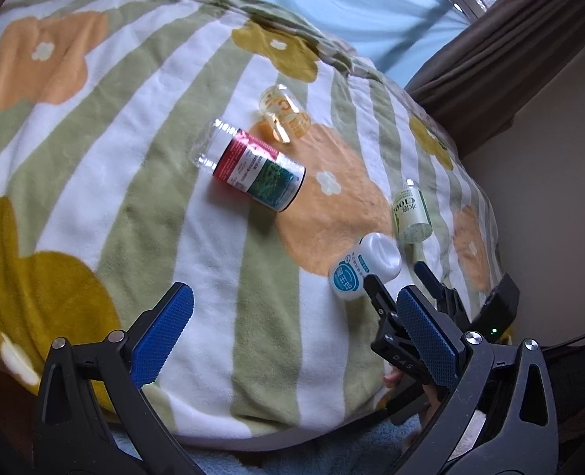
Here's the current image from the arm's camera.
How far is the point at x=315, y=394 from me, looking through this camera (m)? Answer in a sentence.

The point at x=315, y=394 sits 0.236 meters from the camera.

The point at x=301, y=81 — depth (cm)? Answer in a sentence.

The point at x=301, y=81 has a depth from the camera of 48.1 centimeters.

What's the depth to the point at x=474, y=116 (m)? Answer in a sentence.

The point at x=474, y=116 appears at a camera distance of 1.054 meters.

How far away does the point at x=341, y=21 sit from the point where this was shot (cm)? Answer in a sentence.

The point at x=341, y=21 has a depth from the camera of 73.8 centimeters.

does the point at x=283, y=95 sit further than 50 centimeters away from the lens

No.

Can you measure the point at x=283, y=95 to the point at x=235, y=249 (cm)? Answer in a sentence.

The Euclidean distance from the point at x=283, y=95 to the point at x=235, y=249 measures 25.7 centimeters.

